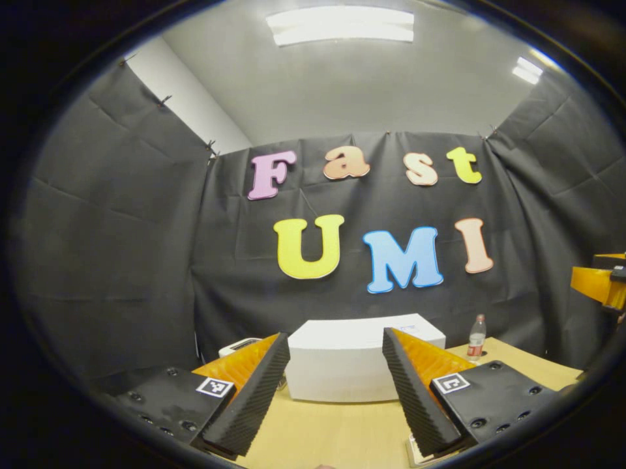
Depth-wise, the spot at pixel 287,88 or the spot at pixel 401,127: which comes first?
The spot at pixel 287,88.
Depth-wise, the spot at pixel 330,148 or the spot at pixel 314,90: which comes first?
The spot at pixel 330,148.
Depth-wise, the spot at pixel 203,371 or the spot at pixel 317,254: which comes first?
The spot at pixel 203,371.
How far away from the viewer does the spot at pixel 338,255 sit?
~950 mm.
Measure the straight-line distance from the spot at pixel 203,371 to the spot at pixel 338,255.
~892 mm.
